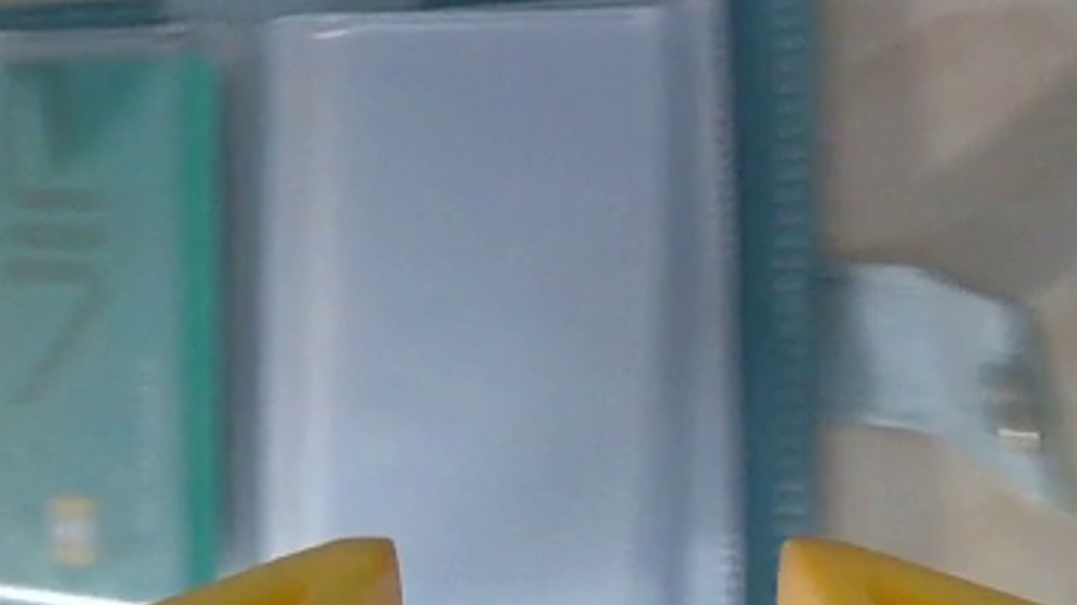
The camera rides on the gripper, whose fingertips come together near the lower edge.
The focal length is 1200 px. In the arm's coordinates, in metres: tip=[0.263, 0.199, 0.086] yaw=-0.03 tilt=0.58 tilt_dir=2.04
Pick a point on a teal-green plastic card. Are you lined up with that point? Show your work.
Teal-green plastic card: at (71, 319)
Spot straight below the gripper: (742, 439)
Offset right in the image ≈ -0.105 m
Offset up in the image ≈ 0.014 m
Image right, in the arm's axes = (cos(yaw), sin(yaw)) = (cos(-0.03), sin(-0.03)) = (1.000, -0.030)
Image up, in the arm's axes = (-sin(yaw), cos(yaw)) = (0.030, 1.000)
Move = offset right * image right + offset up * image up = -0.105 * (1.000, -0.030) + 0.014 * (0.030, 1.000) = (-0.105, 0.017) m
Goal = tip + move = (0.263, 0.199) + (-0.105, 0.017) = (0.158, 0.216) m
Length of the move = sqrt((-0.105)^2 + 0.017^2) = 0.106 m
Lined up (within 0.02 m)? 0.106 >= 0.02, so no
